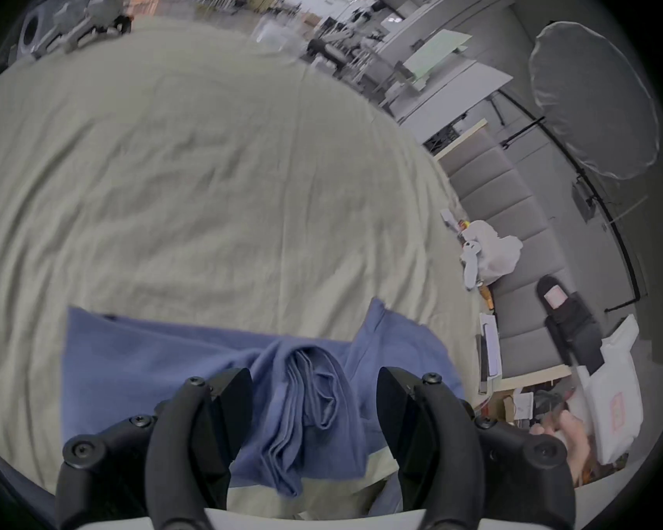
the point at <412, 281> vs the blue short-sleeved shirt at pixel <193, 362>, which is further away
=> The point at <412, 281>.
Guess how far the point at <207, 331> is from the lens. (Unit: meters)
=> 0.147 m.
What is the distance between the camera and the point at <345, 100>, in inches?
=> 23.2 in.
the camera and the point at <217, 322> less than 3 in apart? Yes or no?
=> No.
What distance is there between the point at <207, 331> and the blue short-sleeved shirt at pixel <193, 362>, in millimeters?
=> 27 mm.
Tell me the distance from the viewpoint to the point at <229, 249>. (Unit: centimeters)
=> 18.5 cm.
